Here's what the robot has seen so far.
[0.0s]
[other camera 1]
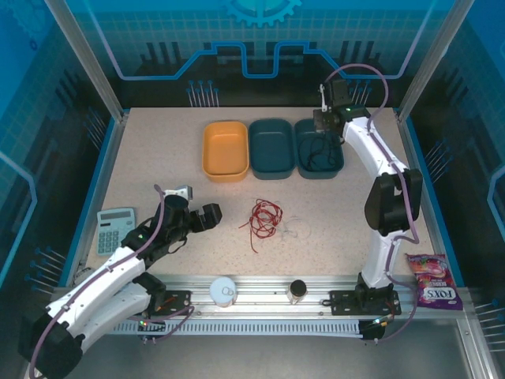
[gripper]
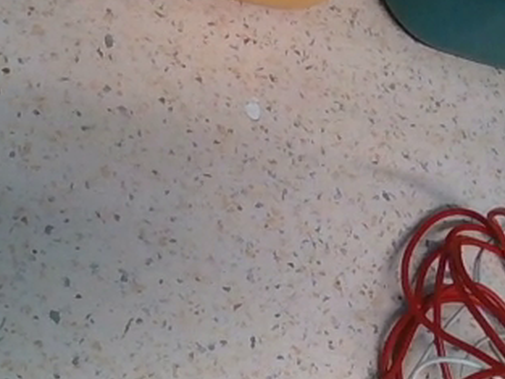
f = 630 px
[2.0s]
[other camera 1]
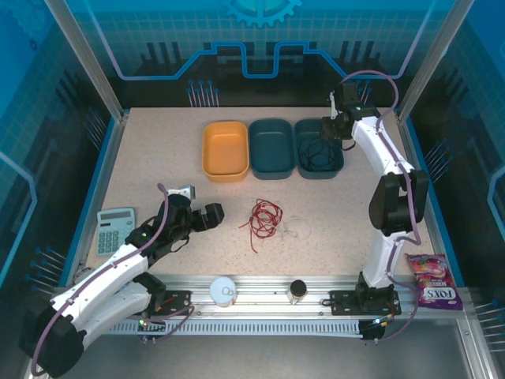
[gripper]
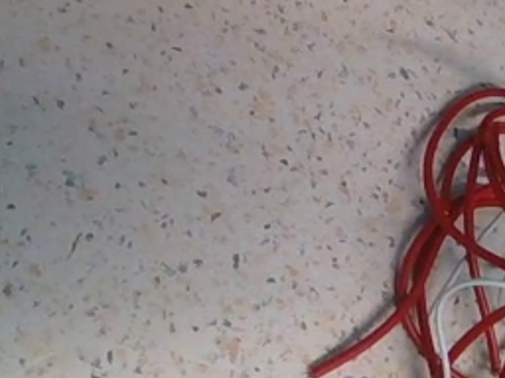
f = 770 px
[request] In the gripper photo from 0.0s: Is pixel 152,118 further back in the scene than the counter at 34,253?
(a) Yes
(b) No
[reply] (a) Yes
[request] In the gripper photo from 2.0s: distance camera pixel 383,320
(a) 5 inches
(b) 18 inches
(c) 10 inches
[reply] (c) 10 inches
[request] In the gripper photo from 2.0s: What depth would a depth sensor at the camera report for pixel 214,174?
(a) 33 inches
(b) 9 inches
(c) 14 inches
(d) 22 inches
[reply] (b) 9 inches
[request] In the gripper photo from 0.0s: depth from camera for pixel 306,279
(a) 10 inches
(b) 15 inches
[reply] (a) 10 inches
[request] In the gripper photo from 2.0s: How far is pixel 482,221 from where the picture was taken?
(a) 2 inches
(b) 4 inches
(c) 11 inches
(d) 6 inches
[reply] (c) 11 inches
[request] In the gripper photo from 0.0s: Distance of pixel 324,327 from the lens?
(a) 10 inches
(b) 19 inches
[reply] (a) 10 inches
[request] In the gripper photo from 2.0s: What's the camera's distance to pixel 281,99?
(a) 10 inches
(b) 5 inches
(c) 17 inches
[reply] (a) 10 inches
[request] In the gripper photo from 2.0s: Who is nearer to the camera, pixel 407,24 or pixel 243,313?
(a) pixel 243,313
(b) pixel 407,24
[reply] (a) pixel 243,313
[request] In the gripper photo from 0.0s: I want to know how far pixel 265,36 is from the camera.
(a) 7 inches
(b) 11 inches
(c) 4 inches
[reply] (b) 11 inches
